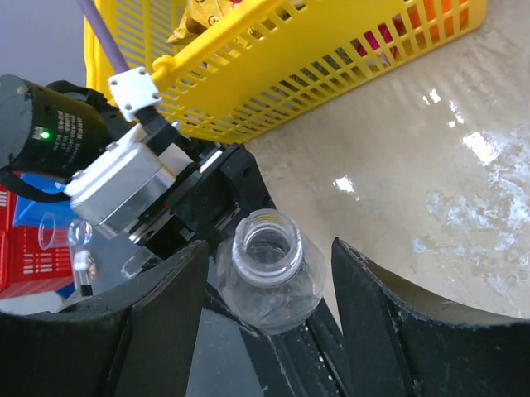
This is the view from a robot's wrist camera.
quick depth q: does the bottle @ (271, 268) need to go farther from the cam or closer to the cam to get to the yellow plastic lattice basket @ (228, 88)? farther
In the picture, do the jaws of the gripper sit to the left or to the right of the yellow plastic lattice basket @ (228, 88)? right
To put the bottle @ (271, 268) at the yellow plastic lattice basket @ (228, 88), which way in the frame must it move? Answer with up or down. up
